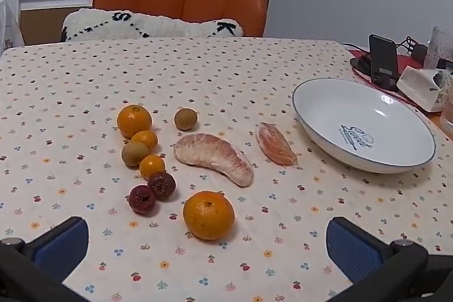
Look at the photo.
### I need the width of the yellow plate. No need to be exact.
not in view

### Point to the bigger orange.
[135, 121]

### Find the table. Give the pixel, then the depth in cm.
[27, 121], 41cm

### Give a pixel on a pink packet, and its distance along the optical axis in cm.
no pink packet in this image

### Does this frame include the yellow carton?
no

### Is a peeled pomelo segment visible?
yes

